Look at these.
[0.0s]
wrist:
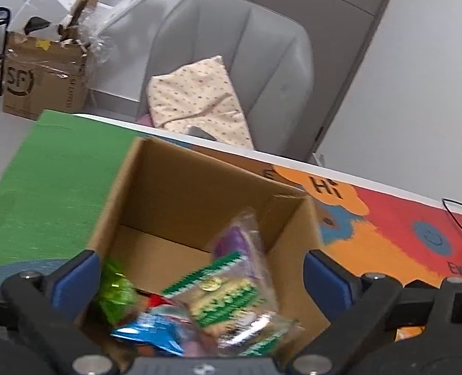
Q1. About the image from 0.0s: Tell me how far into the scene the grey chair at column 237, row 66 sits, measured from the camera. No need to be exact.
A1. 1.11 metres

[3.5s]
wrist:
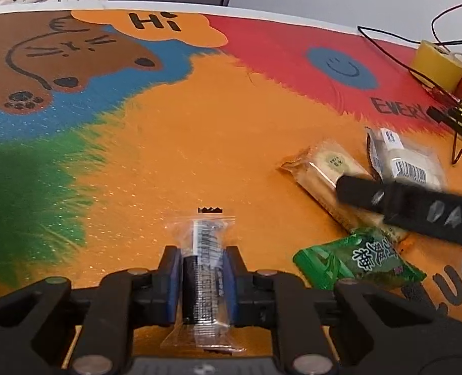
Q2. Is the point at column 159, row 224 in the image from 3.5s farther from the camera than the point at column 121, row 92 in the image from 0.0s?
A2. no

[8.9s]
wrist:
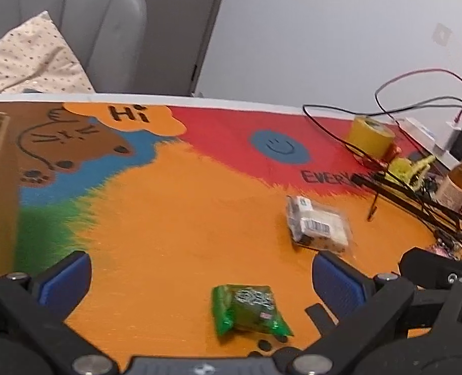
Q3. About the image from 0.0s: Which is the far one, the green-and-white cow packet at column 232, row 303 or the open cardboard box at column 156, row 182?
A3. the open cardboard box

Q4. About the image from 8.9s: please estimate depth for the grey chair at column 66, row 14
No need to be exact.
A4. 0.92 metres

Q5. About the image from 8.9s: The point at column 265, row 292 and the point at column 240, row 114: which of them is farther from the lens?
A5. the point at column 240, row 114

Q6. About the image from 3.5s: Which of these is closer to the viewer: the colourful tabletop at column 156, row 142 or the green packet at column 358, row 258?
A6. the green packet

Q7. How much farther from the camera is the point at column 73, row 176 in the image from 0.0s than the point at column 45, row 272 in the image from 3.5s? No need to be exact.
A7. 0.23 metres

